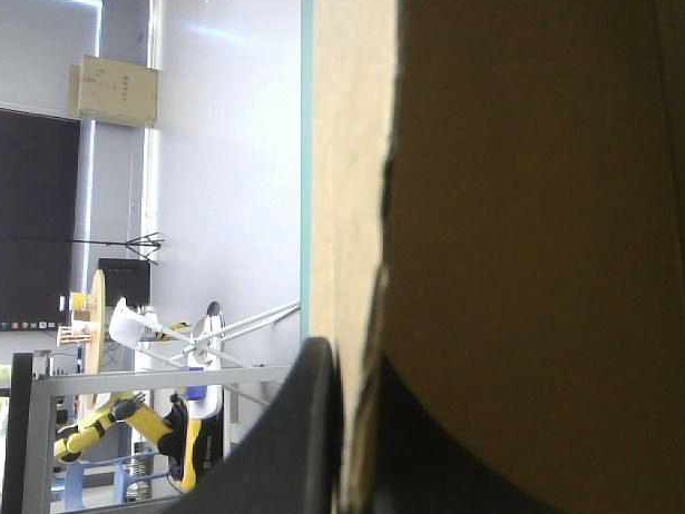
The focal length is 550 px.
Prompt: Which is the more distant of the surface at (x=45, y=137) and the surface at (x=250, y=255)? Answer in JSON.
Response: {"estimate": "surface at (x=45, y=137)"}

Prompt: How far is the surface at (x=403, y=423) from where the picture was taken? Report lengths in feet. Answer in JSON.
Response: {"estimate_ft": 0.3}

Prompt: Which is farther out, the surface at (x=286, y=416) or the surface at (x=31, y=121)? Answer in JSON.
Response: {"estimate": "surface at (x=31, y=121)"}

